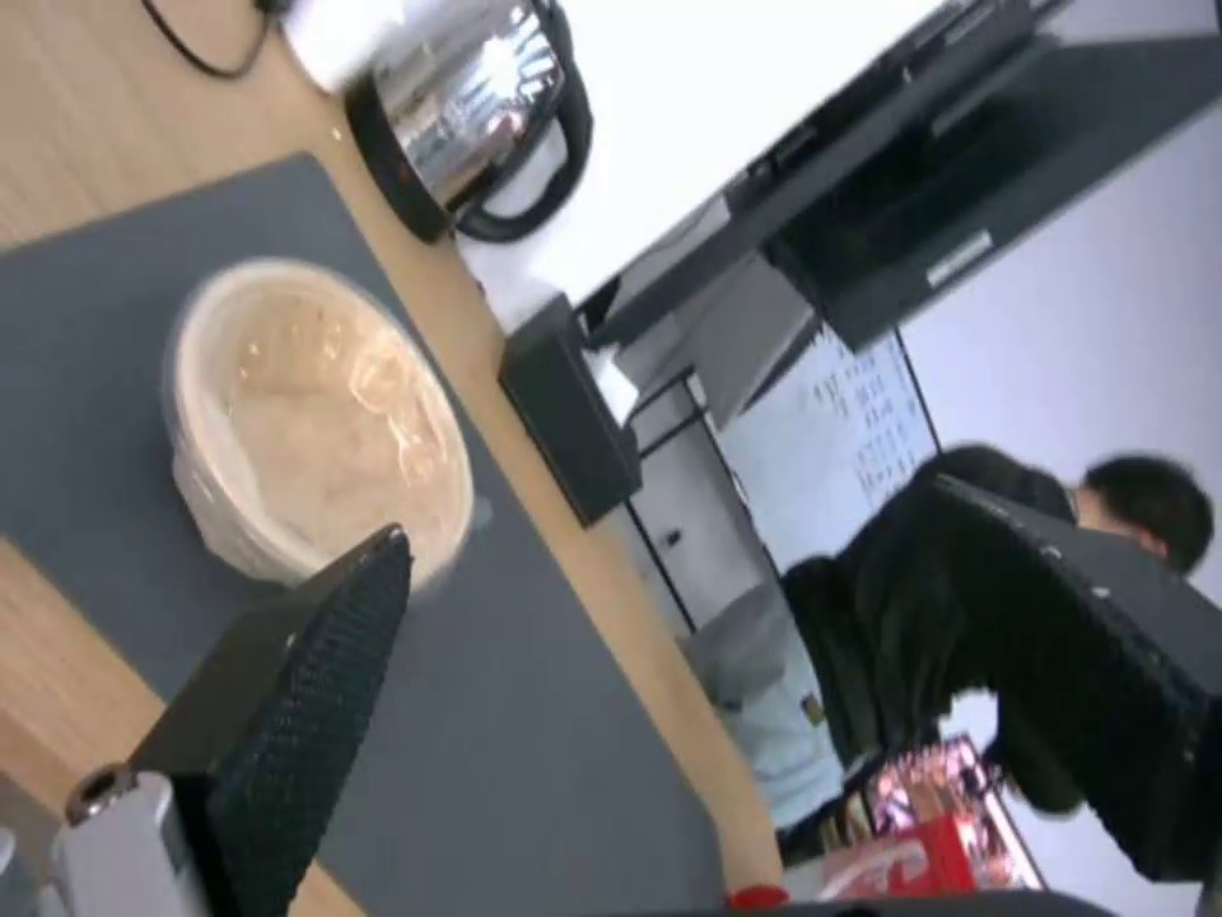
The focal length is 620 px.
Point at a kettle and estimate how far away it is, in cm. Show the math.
Pixel: (452, 110)
Edges: (372, 173), (585, 90)
Size in the image = √((585 - 372)² + (173 - 90)²) = 229 px
True size ≈ 24.0 cm
Depth = focal length · true size / size in the image = 620 · 24.0 / 229 = 65.0 cm
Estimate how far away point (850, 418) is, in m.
2.87
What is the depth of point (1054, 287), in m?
2.79
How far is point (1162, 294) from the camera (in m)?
2.78
